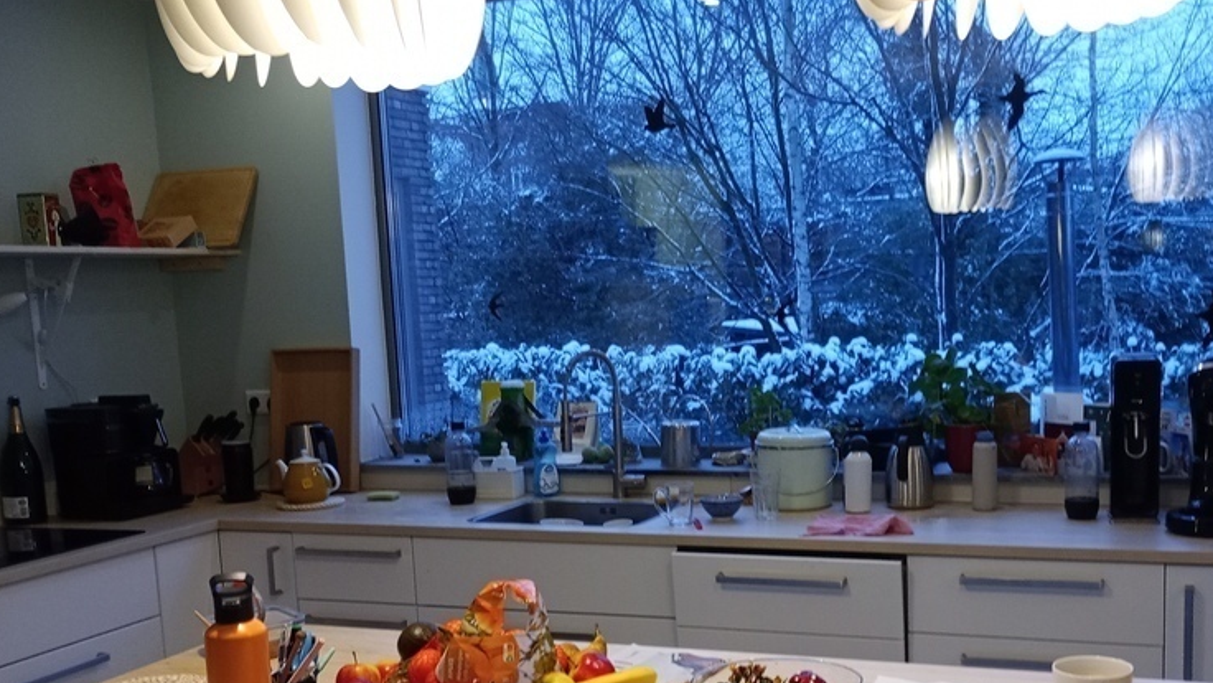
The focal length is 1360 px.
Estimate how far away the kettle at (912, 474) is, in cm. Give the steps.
Opposite edges: (913, 429), (918, 510)
Actual size parallel to the image plane ≈ 22.4 cm
Size in pixels = sqrt((918 - 913)^2 + (510 - 429)^2) = 81 px
Distance from the camera = focal length * actual size / size in pixels = 1360 * 22.4 / 81 = 376.1 cm
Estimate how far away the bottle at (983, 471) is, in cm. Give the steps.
Opposite edges: (985, 430), (985, 511)
Actual size parallel to the image plane ≈ 21.9 cm
Size in pixels = 511 - 430 = 81 px
Distance from the camera = focal length * actual size / size in pixels = 1360 * 21.9 / 81 = 367.7 cm
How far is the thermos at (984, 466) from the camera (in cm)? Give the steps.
Opposite edges: (984, 431), (984, 511)
Actual size parallel to the image plane ≈ 21.8 cm
Size in pixels = 511 - 431 = 80 px
Distance from the camera = focal length * actual size / size in pixels = 1360 * 21.8 / 80 = 370.6 cm
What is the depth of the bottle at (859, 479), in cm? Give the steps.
Opposite edges: (857, 435), (857, 514)
Actual size parallel to the image plane ≈ 21.7 cm
Size in pixels = 514 - 435 = 79 px
Distance from the camera = focal length * actual size / size in pixels = 1360 * 21.7 / 79 = 373.6 cm
